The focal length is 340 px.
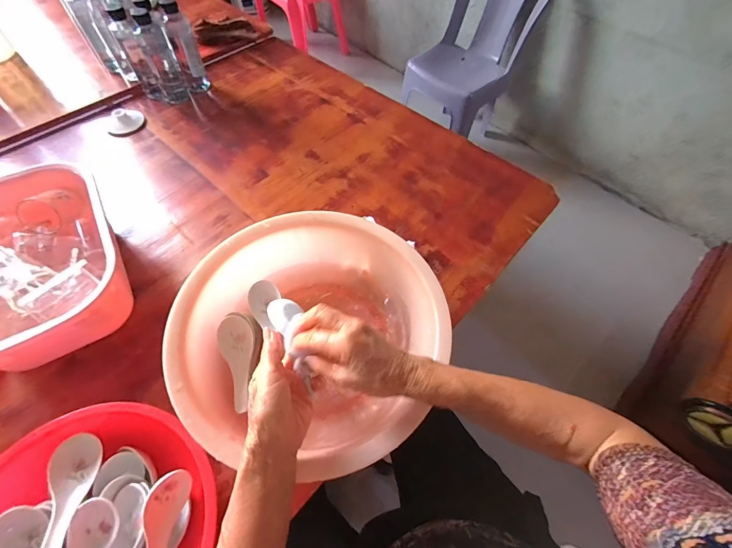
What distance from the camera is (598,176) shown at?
1.324m

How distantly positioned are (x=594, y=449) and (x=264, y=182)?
63.7 centimetres

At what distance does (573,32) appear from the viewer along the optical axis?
1.120 meters

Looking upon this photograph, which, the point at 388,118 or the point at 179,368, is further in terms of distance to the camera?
the point at 388,118

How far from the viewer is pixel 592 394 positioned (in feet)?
4.025

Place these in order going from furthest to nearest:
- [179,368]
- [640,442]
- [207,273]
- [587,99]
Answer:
[587,99] > [207,273] > [179,368] > [640,442]

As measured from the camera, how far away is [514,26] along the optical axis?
1.171 metres

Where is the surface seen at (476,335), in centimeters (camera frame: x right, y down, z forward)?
(33.1, 18.4, 101.7)

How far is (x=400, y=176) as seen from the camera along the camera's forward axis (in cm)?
69.4

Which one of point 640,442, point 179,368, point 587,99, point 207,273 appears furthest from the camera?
point 587,99

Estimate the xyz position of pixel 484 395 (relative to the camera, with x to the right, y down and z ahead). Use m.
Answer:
(0.108, 0.111, 0.310)

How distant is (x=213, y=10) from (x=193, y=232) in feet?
2.720

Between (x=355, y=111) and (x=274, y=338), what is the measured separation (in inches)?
24.83

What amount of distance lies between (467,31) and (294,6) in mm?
799

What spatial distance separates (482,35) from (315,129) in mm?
938

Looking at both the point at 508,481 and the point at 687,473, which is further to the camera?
the point at 508,481

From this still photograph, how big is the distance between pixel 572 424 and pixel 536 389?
0.040m

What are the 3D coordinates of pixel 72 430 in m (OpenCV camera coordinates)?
(-0.329, 0.176, 0.381)

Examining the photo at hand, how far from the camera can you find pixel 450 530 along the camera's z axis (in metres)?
0.422

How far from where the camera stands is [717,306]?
3.006ft

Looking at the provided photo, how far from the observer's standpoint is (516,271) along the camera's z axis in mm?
1591

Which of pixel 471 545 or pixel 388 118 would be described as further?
pixel 388 118

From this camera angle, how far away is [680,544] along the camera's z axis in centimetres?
20.1
